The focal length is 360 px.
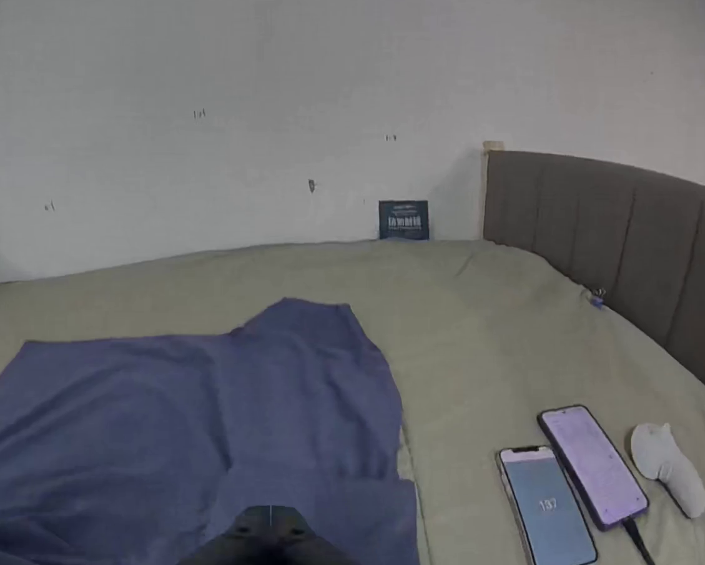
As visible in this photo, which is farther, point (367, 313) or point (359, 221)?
point (359, 221)

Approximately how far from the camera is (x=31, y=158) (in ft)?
2.97

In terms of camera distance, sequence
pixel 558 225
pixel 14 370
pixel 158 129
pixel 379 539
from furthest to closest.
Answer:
1. pixel 158 129
2. pixel 558 225
3. pixel 14 370
4. pixel 379 539

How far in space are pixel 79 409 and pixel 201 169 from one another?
3.062 feet

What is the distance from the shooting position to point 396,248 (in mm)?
1027

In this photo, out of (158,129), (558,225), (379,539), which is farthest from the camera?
(158,129)

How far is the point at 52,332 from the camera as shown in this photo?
529 mm

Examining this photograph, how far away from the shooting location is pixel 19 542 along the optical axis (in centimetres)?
14.3

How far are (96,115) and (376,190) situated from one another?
39.31 inches

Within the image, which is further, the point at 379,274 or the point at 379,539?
the point at 379,274

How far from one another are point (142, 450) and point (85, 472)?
6.6 centimetres

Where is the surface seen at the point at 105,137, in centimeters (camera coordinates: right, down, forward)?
(-79.6, -54.7, 96.4)

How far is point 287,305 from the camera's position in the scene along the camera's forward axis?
1.690ft

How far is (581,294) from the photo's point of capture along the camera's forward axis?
2.108 ft

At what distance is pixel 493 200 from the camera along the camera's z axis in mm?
1111

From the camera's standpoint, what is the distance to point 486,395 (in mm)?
404

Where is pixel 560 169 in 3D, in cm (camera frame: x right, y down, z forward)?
(50.5, -28.7, 76.0)

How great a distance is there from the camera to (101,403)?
1.105 ft

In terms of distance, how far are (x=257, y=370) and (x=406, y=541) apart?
0.26 metres

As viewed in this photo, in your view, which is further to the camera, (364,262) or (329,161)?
(329,161)

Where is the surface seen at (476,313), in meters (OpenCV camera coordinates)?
(0.214, 0.045, 0.592)

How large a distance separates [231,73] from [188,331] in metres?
0.89

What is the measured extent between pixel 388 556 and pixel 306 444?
13.7 cm
